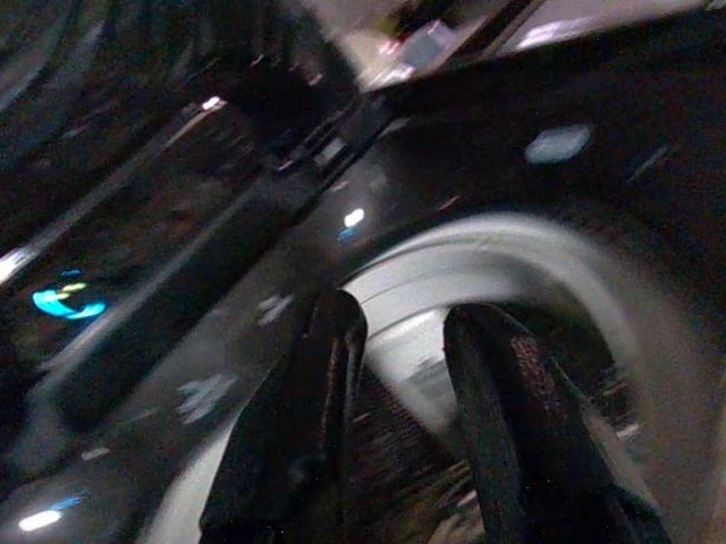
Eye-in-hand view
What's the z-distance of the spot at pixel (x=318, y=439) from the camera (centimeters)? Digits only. 6.3
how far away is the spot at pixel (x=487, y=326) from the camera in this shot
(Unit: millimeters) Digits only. 86
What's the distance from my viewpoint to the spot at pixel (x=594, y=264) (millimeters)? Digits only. 349
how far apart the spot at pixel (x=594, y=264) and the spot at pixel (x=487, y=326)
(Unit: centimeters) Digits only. 30.4
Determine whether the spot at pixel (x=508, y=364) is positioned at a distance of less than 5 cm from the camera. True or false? false
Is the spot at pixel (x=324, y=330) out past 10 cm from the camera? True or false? false
